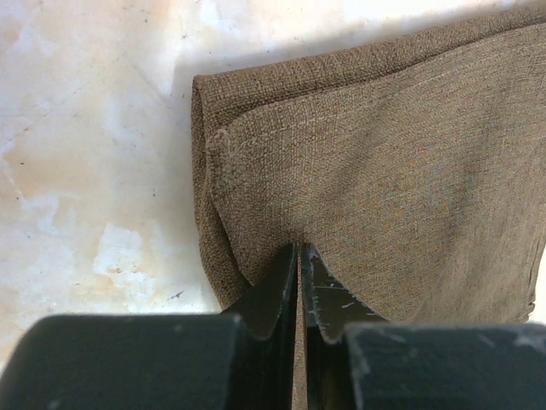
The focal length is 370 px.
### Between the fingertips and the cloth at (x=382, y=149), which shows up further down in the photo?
the fingertips

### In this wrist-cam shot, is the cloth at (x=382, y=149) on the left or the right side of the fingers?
right

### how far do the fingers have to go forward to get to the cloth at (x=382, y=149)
3.0 cm

